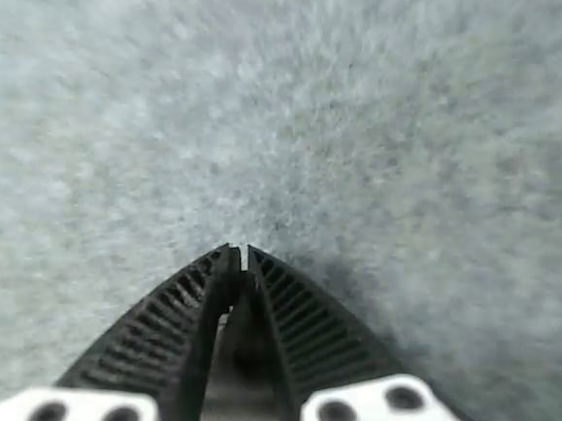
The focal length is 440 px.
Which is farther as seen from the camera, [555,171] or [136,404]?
[555,171]

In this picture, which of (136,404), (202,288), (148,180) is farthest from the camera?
(148,180)

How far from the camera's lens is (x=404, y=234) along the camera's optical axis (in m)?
0.127

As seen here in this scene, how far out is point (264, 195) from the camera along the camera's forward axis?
0.132 meters

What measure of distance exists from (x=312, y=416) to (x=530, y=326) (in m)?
0.083

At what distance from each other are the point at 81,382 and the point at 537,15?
0.436 ft

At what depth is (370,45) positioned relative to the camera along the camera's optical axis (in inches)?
4.75

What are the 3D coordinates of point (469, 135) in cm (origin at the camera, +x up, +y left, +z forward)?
(2.0, -5.0, 11.8)

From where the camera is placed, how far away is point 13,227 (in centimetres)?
15.3

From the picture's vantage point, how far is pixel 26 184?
148mm

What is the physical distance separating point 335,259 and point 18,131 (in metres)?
0.112

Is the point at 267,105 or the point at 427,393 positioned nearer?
the point at 427,393

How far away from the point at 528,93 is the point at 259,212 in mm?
79

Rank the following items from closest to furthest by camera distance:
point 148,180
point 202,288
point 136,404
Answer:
point 136,404
point 202,288
point 148,180

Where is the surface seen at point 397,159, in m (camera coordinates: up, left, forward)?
(0.014, -0.032, 0.123)

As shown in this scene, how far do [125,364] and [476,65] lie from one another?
4.32 inches

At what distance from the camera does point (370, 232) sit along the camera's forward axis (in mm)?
128

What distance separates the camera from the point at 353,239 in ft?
0.425

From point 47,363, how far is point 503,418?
0.154m

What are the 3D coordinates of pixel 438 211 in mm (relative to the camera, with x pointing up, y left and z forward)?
(0, -44, 124)

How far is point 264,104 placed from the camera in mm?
128

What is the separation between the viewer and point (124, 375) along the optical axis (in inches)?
3.37

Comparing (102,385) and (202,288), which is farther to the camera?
(202,288)
